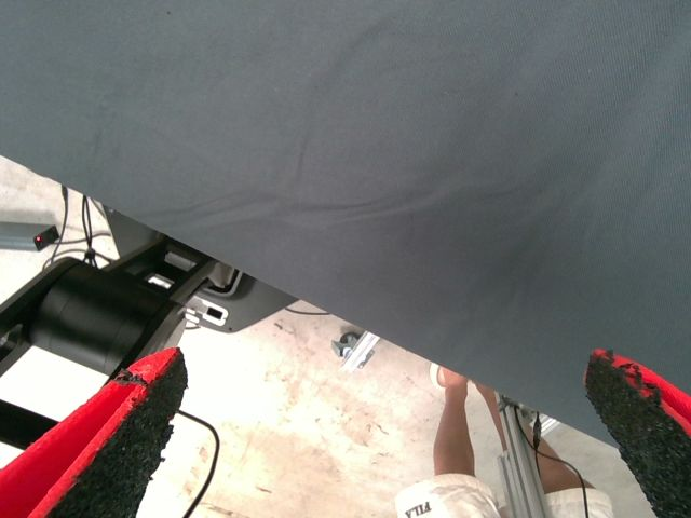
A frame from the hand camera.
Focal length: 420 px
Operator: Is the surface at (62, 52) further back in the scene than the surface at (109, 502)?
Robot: Yes
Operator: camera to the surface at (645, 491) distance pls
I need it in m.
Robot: 0.080 metres
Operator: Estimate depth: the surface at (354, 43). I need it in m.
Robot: 0.213 metres
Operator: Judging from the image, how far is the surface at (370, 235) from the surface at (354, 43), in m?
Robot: 0.109 metres
